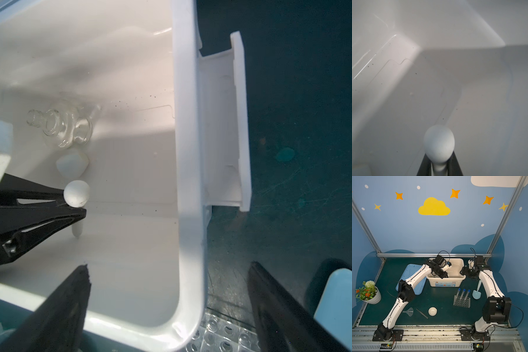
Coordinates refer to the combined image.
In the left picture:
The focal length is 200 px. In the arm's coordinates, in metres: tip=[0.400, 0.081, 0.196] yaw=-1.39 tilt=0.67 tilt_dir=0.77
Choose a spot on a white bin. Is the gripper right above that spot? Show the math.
White bin: at (188, 152)
Where the gripper would land: (218, 213)
Offset right in the picture: about 0.011 m (measured parallel to the ground, though from here the point appears left of the landing spot)
Offset up in the picture: about 0.056 m
Picture right, in the arm's axes = (cos(yaw), sin(yaw)) = (cos(-1.39), sin(-1.39)) = (0.180, -0.984)
Picture up, in the arm's axes = (-sin(yaw), cos(yaw)) = (0.984, 0.180)
Move = offset right * picture right + offset up * picture up = 0.011 * (0.180, -0.984) + 0.056 * (0.984, 0.180) = (0.057, -0.001) m
New position = tip + move = (0.400, 0.081) + (0.057, -0.001) = (0.457, 0.080) m
Distance to move = sqrt(0.057^2 + (-0.001)^2) = 0.057 m
Lined up (within 0.02 m)? 0.057 >= 0.02, so no
